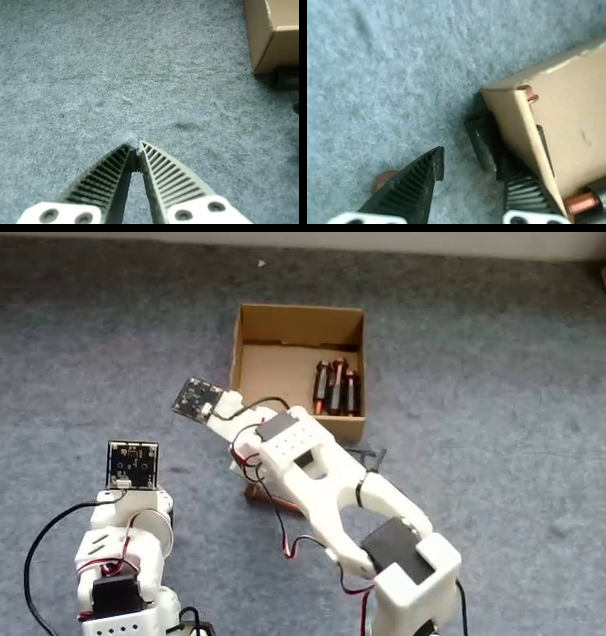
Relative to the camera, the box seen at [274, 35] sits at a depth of 14.0 cm.
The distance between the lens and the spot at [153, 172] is 9.7 cm.
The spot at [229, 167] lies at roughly 15.6 cm from the camera.
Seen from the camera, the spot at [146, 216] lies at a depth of 15.3 cm.
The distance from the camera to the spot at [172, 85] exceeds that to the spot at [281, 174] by 4.5 cm.
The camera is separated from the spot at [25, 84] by 22.7 cm.
